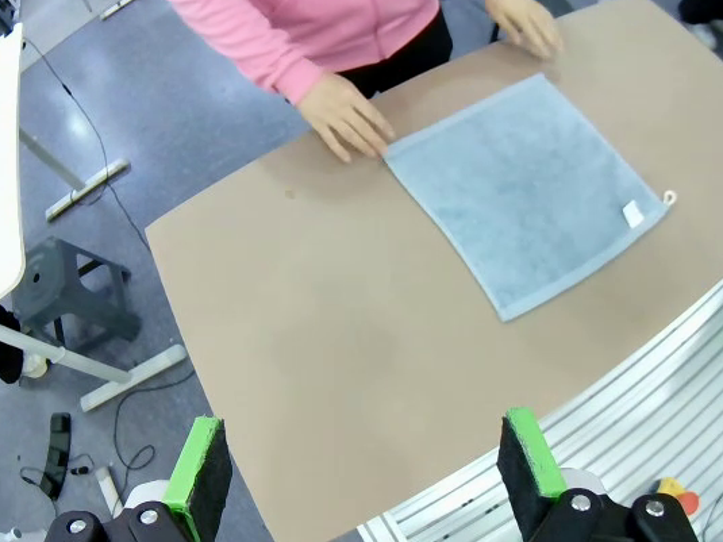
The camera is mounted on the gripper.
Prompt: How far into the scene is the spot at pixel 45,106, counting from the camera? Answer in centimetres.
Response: around 244.2 centimetres

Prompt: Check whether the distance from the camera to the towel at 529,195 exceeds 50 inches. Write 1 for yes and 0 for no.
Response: 0

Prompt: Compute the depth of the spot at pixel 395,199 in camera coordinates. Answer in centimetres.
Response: around 76.1 centimetres

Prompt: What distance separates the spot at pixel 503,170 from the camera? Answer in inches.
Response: around 29.6 inches

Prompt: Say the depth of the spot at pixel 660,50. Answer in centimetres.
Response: around 81.3 centimetres

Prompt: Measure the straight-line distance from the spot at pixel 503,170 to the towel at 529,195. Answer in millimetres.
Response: around 59 millimetres

